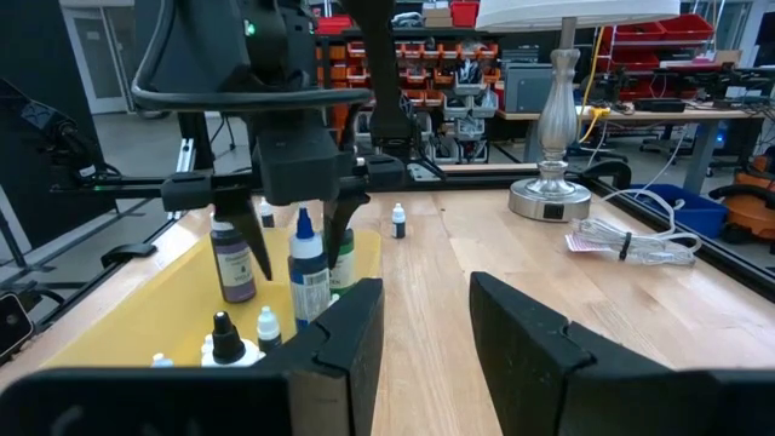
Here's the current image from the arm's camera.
Operator: How far across, left or right, is the purple bottle at (230, 246) from the jaws?
1. left by 6.5 in
2. right by 6.5 in
Robot: 1
Operator: Tell me the along-axis distance from the gripper's tips to the purple bottle at (230, 246).
1. 21.2 in
2. 9.8 in
Robot: 2
Operator: gripper pushed 4 in where it points... still short of the blue-tipped bottle at (308, 265)?
1. Yes
2. No
Robot: 1
Operator: Which way is the blue-tipped bottle at (308, 265) from the fingertips, left or right, and how far?
1. left by 3.0 in
2. right by 3.0 in
Robot: 1
